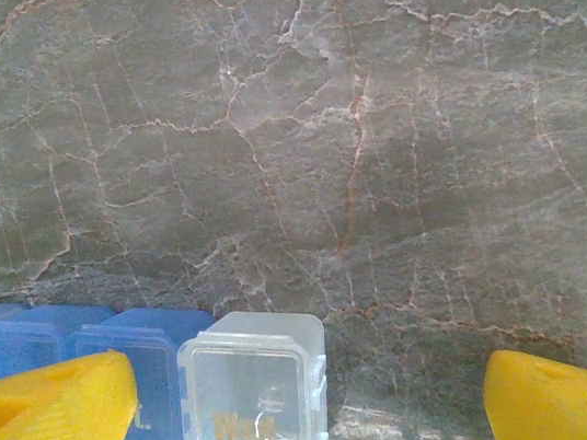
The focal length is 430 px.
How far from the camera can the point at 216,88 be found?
0.352 feet

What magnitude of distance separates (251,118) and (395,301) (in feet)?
0.186

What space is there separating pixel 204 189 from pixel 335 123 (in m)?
0.038

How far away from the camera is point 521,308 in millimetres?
95

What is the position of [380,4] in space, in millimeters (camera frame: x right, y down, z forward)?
(20, -49, 96)

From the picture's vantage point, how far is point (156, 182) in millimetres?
114

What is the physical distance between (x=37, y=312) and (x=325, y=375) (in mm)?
78

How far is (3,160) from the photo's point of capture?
0.411ft

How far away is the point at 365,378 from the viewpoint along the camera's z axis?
10.6cm

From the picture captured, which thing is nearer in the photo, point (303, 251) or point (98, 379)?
point (98, 379)

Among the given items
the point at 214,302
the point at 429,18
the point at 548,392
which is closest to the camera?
the point at 548,392

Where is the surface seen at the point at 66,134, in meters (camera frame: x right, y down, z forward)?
(-0.063, -0.024, 0.119)

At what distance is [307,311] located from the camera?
107 millimetres

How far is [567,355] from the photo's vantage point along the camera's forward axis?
3.68 inches

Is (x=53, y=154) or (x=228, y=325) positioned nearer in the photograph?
(x=228, y=325)

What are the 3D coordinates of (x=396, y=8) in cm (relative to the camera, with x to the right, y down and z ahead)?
(2.3, -4.8, 9.5)

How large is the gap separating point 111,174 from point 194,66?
3.7 centimetres

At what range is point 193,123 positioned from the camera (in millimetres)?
110

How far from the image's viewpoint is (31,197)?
0.124 m

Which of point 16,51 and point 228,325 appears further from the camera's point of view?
point 16,51

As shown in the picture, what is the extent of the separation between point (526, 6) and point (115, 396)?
0.389ft

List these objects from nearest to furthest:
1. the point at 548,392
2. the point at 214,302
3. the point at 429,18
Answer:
1. the point at 548,392
2. the point at 429,18
3. the point at 214,302
